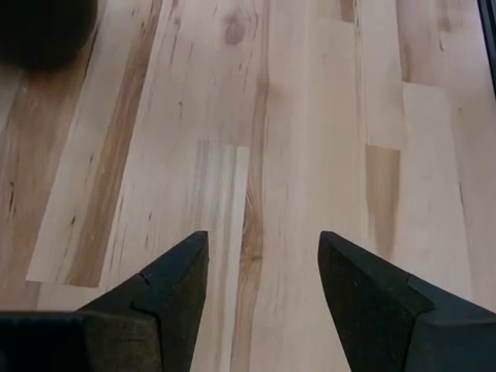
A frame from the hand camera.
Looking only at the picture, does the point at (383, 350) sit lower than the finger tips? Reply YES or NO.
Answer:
YES.
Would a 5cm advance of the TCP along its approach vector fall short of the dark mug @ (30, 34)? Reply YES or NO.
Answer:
YES
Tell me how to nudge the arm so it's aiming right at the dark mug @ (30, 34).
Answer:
Move 14.2cm to the left and 7.6cm up.
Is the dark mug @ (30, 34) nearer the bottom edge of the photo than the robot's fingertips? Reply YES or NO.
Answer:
NO.
